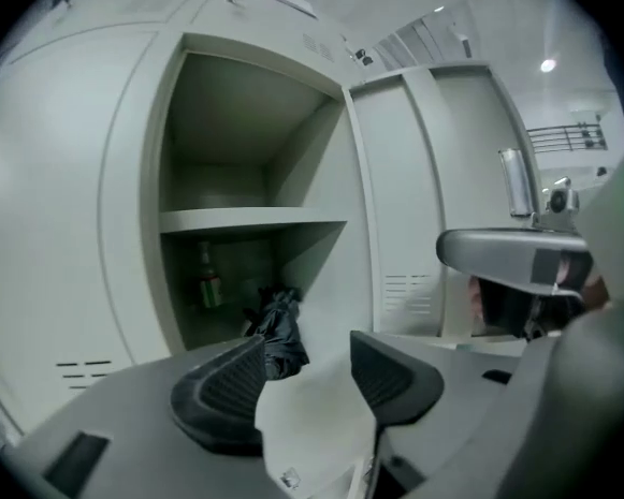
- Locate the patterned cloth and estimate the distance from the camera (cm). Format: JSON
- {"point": null, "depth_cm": null}
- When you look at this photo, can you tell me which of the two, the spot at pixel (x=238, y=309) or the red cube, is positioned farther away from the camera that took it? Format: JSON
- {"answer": null}
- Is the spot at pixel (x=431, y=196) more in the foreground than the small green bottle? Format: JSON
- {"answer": true}
